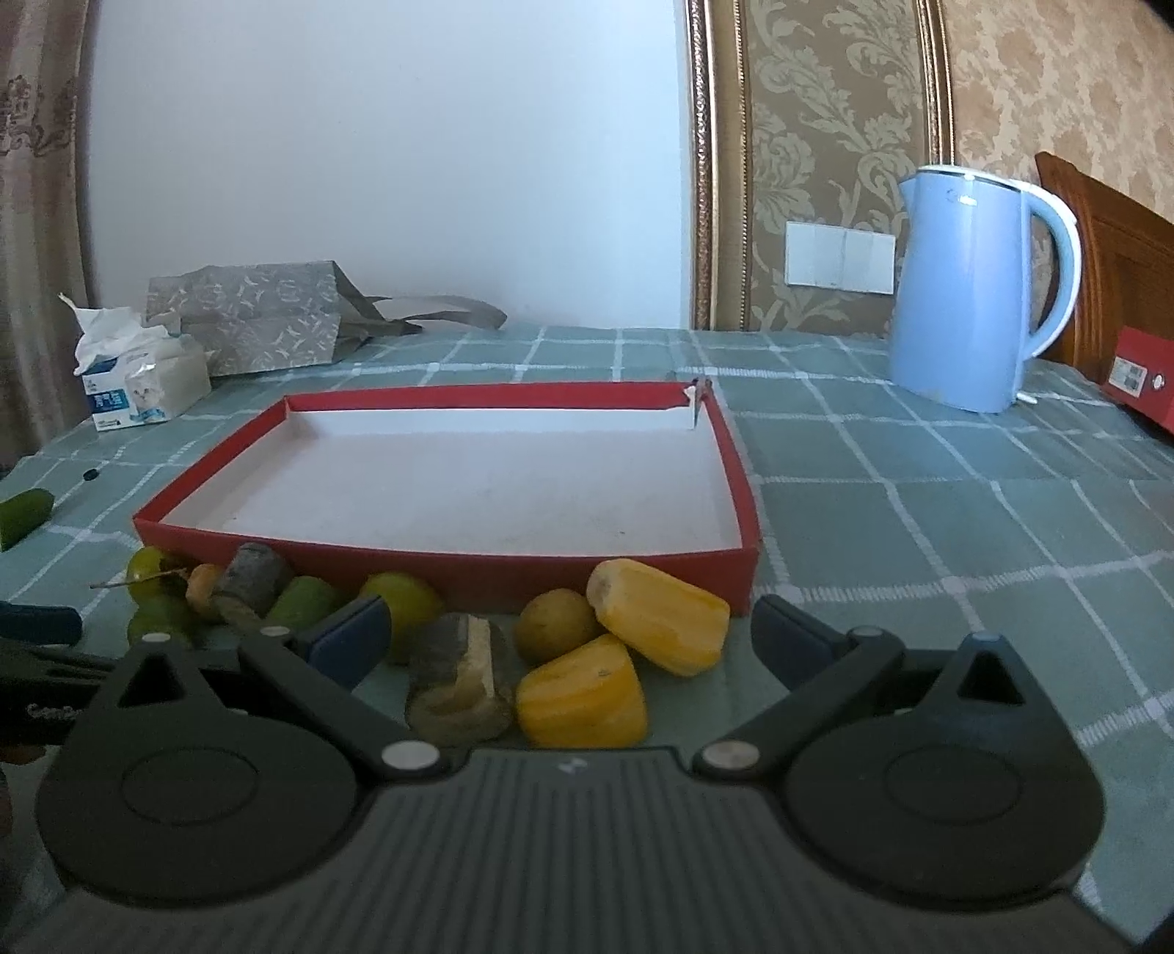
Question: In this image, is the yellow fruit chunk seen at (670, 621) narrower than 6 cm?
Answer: Yes.

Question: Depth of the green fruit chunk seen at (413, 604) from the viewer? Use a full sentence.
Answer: The z-distance from the camera to the green fruit chunk seen at (413, 604) is 19.2 cm.

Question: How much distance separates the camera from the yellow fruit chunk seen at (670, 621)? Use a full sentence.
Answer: From the viewpoint of this photo, the yellow fruit chunk seen at (670, 621) is 17.7 cm away.

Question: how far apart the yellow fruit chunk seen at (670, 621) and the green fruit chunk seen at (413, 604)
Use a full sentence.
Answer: In the real scene, the yellow fruit chunk seen at (670, 621) and the green fruit chunk seen at (413, 604) are separated by 9.2 cm, point to point.

